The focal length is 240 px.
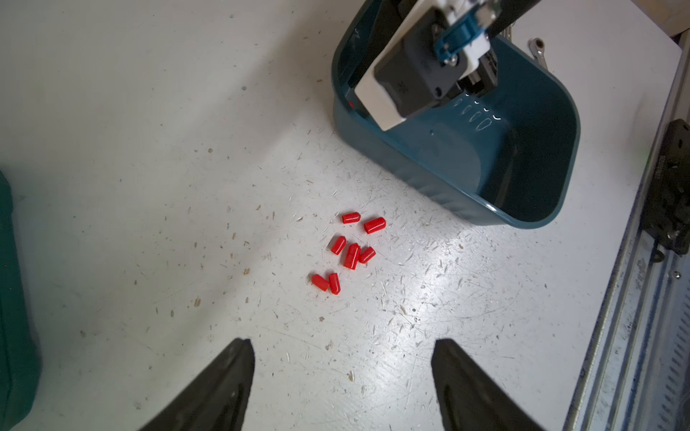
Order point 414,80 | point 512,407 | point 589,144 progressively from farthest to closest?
point 589,144
point 414,80
point 512,407

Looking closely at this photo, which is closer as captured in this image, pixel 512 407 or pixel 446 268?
pixel 512 407

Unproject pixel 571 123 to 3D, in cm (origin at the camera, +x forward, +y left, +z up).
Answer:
(24.6, -23.3, 8.5)

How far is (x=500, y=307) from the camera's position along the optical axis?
0.265m

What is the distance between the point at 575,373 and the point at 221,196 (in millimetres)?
420

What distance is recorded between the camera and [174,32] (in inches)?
9.51

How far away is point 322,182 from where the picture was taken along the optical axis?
0.246 metres

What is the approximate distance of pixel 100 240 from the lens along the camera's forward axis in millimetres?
200

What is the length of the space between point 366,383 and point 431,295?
0.329ft

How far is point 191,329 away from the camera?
0.664ft

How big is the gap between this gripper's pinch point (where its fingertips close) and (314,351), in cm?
14.3

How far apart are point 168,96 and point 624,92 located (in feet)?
2.024

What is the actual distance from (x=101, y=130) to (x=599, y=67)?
0.639 meters

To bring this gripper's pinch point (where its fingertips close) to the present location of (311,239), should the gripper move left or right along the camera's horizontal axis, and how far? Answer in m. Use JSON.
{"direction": "left", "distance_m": 0.032}

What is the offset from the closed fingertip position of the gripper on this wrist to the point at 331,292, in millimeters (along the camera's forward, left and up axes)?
(131, 11, -20)

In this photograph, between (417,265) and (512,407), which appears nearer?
(512,407)

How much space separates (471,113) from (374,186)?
0.158 metres

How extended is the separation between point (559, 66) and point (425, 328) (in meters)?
0.397

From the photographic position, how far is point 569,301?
0.285 m

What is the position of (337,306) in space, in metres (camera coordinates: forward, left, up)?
(0.229, 0.006, -0.084)

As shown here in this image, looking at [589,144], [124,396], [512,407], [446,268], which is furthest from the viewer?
[589,144]

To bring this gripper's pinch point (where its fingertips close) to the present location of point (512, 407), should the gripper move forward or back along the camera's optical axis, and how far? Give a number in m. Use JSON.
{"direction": "back", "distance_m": 0.033}

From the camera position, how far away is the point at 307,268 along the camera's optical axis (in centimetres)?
22.9

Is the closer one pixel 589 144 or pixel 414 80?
pixel 414 80

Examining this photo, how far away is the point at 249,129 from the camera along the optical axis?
24.0 centimetres

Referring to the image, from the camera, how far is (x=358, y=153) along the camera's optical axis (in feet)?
0.851

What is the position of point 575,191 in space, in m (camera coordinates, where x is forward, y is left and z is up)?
(0.315, -0.302, 0.026)
